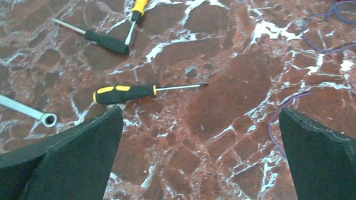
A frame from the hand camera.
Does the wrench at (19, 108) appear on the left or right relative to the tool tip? left
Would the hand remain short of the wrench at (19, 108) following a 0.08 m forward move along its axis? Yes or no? yes
